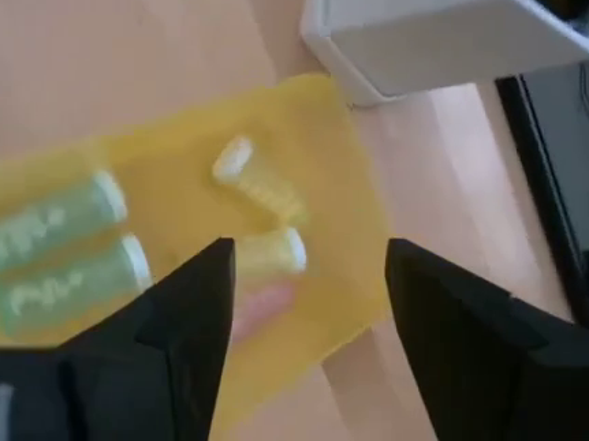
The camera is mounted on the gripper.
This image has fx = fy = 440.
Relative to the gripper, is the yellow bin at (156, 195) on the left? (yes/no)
Yes.

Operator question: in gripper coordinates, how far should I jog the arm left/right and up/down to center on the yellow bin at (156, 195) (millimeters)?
Left 70mm, down 31mm.

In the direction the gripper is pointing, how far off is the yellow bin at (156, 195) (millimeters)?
135mm.

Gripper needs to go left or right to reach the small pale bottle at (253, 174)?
Left.

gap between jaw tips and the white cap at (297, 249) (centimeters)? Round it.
16cm.

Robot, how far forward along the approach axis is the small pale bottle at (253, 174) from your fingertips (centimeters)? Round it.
17cm.

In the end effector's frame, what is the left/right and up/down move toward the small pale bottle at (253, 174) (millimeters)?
Left 16mm, down 30mm.

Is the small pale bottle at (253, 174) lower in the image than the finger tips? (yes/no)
No.

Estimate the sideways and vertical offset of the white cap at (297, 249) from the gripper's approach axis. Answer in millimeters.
Right 11mm, down 70mm.

